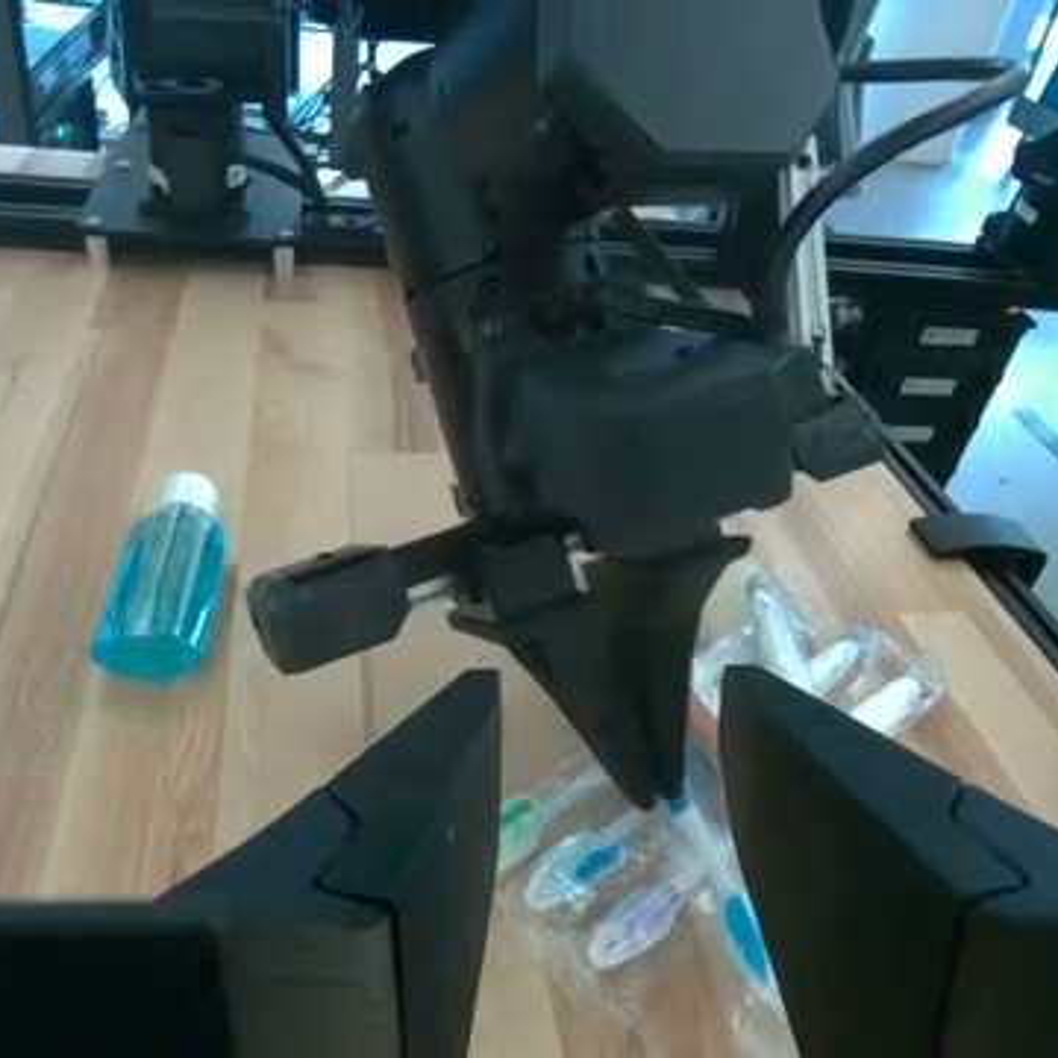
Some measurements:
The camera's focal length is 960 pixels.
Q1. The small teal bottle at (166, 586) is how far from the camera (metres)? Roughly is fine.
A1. Somewhere near 0.32 m.

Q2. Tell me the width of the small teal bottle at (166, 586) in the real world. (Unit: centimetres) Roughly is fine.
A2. It measures about 4 cm.

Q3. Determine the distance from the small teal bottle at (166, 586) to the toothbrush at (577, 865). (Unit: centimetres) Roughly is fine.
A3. Around 16 cm.

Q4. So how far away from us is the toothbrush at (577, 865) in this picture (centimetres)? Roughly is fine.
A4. About 28 cm.

